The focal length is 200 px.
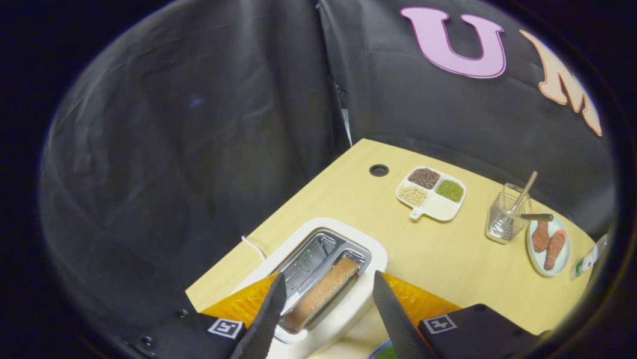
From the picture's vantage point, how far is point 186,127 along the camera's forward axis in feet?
1.25

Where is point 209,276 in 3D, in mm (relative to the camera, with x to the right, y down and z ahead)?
(-270, 256, 366)

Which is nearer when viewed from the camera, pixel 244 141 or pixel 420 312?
pixel 420 312

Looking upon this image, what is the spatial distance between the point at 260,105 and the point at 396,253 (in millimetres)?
530

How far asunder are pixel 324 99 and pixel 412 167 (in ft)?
1.28

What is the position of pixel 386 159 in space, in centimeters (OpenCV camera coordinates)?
(20.6, -7.2, 57.6)

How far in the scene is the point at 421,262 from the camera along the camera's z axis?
0.30 meters

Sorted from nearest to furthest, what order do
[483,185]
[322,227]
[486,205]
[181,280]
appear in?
[322,227]
[486,205]
[483,185]
[181,280]

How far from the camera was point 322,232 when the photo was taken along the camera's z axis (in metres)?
0.22

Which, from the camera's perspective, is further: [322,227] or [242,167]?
[242,167]

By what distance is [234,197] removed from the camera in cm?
53.6

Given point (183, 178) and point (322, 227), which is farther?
point (183, 178)

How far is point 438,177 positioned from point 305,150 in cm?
42.9

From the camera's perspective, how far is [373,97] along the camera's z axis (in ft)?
1.99

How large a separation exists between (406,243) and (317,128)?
502mm

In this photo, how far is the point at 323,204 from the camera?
48.0cm

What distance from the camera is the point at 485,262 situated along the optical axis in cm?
25.1

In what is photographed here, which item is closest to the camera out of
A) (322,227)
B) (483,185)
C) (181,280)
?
(322,227)

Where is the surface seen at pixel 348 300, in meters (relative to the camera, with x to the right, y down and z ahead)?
(0.026, 0.124, 0.145)

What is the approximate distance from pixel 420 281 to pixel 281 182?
50.4 cm

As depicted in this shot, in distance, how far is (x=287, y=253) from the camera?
0.20 meters

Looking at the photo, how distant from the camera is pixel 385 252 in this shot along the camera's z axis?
0.18 m

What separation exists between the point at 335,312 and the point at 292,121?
0.57m
